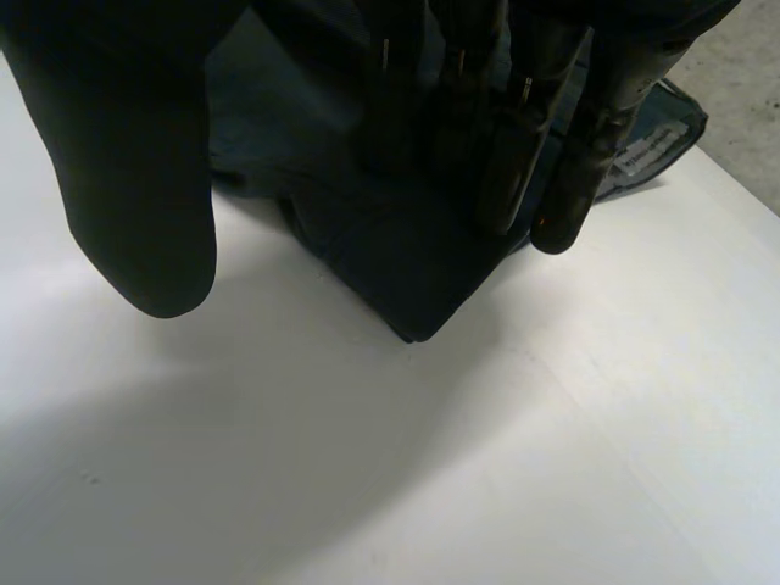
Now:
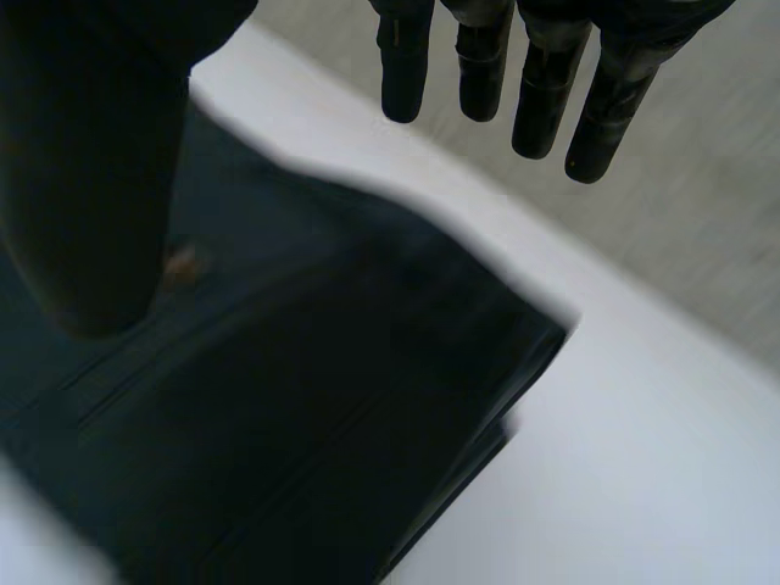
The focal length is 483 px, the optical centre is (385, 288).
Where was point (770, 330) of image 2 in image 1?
out of view
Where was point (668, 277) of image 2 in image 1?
out of view
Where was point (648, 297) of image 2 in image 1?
out of view
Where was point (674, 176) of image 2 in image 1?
out of view
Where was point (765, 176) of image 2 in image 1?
out of view
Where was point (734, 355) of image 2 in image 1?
out of view
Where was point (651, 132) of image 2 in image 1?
out of view
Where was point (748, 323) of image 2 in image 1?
out of view
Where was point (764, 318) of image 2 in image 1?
out of view
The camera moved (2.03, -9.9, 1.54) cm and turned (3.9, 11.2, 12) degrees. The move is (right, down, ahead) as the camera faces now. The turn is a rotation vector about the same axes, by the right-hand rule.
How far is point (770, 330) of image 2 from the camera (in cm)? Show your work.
In image 1: out of view, so can't triangulate
Estimated depth ~ 54.0 cm
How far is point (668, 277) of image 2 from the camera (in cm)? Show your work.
In image 1: out of view, so can't triangulate
Estimated depth ~ 57.8 cm
